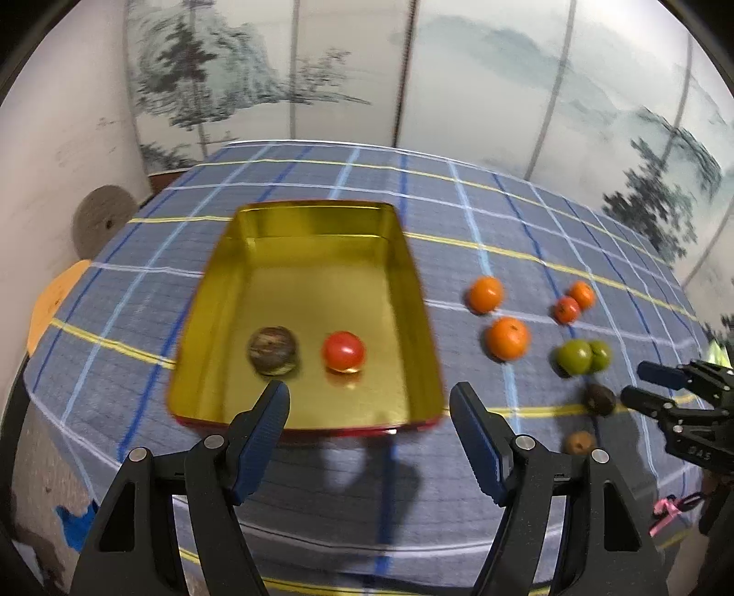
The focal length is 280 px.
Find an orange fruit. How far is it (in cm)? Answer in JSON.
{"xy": [508, 338], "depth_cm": 21.7}
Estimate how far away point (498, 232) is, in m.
0.376
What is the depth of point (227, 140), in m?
1.040
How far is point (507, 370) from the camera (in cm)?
22.9
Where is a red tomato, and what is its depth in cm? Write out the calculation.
Position in the image: (342, 350)
Endpoints: (322, 351), (364, 351)
Apparent size = 364 - 322 = 42 px
Actual size ≈ 3.1 cm
Depth = focal length × actual size / apparent size = 280 × 3.1 / 42 = 20.7 cm
